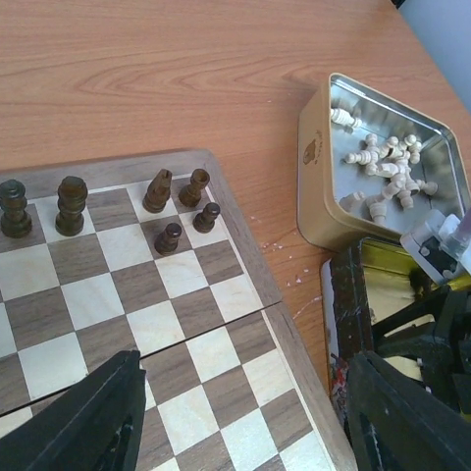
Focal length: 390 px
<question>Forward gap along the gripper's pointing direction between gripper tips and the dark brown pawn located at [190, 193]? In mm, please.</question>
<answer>199 mm</answer>
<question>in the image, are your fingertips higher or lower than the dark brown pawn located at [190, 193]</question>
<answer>lower</answer>
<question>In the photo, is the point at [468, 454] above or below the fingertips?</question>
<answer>below</answer>
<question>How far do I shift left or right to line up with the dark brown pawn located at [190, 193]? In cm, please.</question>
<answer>4.1 cm to the left</answer>
